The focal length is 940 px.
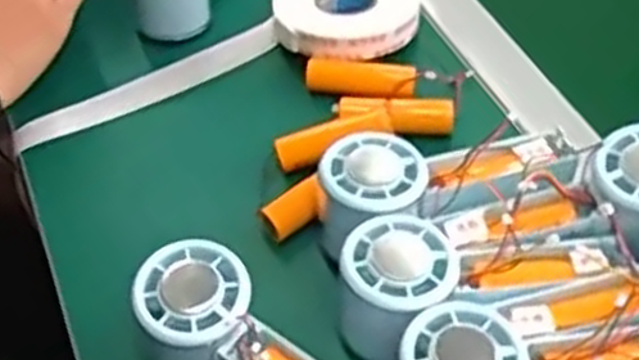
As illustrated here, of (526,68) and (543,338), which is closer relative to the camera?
(543,338)

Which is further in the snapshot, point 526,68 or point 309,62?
point 526,68

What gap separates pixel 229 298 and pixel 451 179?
0.470ft

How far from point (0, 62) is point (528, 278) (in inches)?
13.49

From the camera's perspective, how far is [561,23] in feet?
5.869

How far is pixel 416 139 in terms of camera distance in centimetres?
59.1

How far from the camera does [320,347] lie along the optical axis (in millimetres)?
529

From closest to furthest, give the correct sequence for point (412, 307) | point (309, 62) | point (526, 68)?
point (412, 307)
point (309, 62)
point (526, 68)

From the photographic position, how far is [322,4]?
662mm

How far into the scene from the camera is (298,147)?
57.1cm

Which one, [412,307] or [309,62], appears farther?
[309,62]

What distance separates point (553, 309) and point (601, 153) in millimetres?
91

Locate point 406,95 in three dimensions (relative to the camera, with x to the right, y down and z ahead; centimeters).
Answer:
(5.4, -5.3, 58.5)

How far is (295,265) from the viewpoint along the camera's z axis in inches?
21.63

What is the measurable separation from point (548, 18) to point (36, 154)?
4.491 ft

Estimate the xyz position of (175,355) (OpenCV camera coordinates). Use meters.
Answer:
(-0.072, 0.087, 0.469)

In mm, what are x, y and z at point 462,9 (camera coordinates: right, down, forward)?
(144, -171, 939)

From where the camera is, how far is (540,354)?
461mm

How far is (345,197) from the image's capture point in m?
0.497

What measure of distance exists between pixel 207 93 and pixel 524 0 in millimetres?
1293

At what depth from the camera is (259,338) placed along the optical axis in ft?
1.535

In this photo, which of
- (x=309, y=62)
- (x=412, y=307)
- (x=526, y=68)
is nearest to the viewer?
(x=412, y=307)

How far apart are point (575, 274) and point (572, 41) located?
4.536 ft
